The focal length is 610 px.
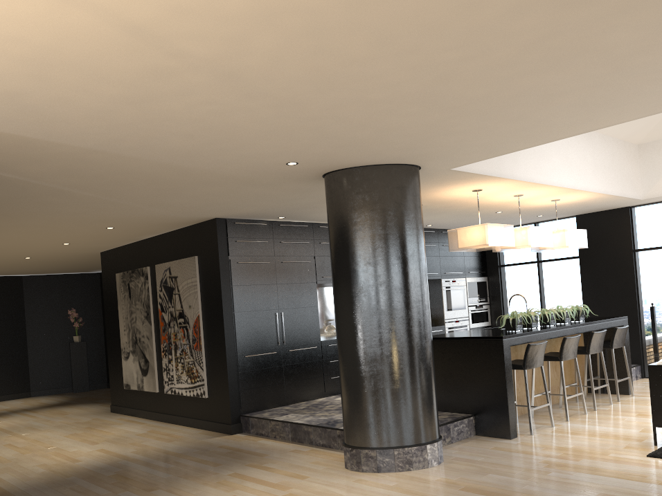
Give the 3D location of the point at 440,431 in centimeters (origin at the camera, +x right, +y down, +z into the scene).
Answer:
(111, 186, 605)

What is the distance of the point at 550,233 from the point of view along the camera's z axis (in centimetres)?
770

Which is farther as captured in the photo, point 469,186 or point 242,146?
point 469,186

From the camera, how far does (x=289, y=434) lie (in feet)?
22.6

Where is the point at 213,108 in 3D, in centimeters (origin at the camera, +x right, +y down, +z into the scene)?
(-70, -83, 374)

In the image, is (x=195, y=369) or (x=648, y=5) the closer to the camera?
(x=648, y=5)

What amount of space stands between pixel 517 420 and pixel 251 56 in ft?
17.8

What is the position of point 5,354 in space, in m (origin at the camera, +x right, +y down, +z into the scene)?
(-7.13, 2.34, 13.33)

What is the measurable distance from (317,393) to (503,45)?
20.5ft

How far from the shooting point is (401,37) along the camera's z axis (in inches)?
116

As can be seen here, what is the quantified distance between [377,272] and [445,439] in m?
2.00

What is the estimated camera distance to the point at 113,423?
29.7ft

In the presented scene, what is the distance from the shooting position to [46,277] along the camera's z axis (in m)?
14.0

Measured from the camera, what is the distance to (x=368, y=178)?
5.51 metres

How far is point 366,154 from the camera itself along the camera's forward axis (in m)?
5.13

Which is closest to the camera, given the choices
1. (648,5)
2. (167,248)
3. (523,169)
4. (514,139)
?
(648,5)

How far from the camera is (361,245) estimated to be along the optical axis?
18.0ft

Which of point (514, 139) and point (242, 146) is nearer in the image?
point (242, 146)

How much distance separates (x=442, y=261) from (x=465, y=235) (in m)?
3.77

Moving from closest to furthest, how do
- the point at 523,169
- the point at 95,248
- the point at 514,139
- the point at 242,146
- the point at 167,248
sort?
the point at 242,146 → the point at 514,139 → the point at 523,169 → the point at 167,248 → the point at 95,248

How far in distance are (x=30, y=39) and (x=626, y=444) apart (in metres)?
5.67

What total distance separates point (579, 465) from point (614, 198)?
15.9 feet

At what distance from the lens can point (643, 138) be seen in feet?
29.4
